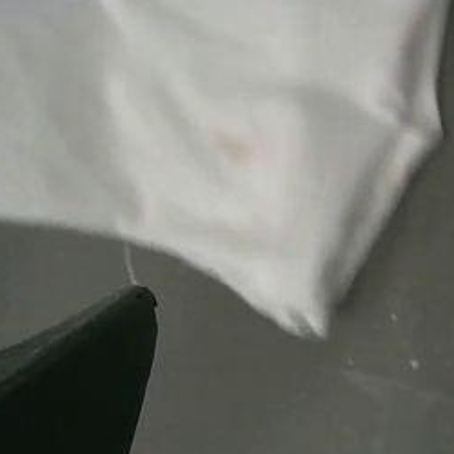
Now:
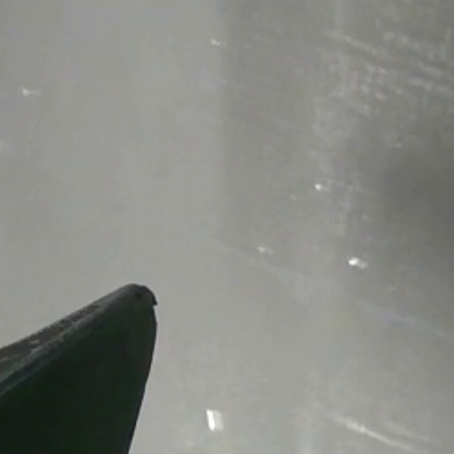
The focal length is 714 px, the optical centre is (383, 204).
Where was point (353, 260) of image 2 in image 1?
[415, 363]
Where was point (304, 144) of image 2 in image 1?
[387, 291]
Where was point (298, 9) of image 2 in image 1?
[390, 214]
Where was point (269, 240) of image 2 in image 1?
[357, 356]
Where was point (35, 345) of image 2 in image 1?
on the gripper
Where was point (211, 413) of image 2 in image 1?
out of view
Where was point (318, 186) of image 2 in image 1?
[394, 317]
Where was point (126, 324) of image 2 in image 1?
on the gripper
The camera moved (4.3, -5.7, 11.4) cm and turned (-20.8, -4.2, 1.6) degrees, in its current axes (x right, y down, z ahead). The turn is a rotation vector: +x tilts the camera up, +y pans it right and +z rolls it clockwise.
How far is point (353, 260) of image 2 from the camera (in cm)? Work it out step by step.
Same point in image 1: (415, 363)
Lens distortion: small
With the camera's turn undone = (415, 363) rotated by (20.8, 4.2, -1.6) degrees = (468, 99)
Disparity in y = 99 - 260 = -161 px
Pixels from centre = 99 - 204 = -105 px
Depth = (focal length · move down - pixels from centre · move ahead) / disparity = (714 · (-5.7) - (-105) · 11.4) / (-161) = (-4069.8 - (-1197)) / (-161) = -2872.8 / (-161) = 17.8 cm
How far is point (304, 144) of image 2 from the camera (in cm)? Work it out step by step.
Same point in image 1: (387, 291)
Lens distortion: small
With the camera's turn undone = (387, 291) rotated by (20.8, 4.2, -1.6) degrees = (439, 27)
Disparity in x = 439 - 304 = 135 px
Pixels from centre = 439 - 383 = 56 px
Depth = (focal length · move right - pixels from centre · move ahead) / disparity = (714 · 4.3 - 56 · 11.4) / 135 = (3070.2 - 638.4) / 135 = 2431.8 / 135 = 18.0 cm
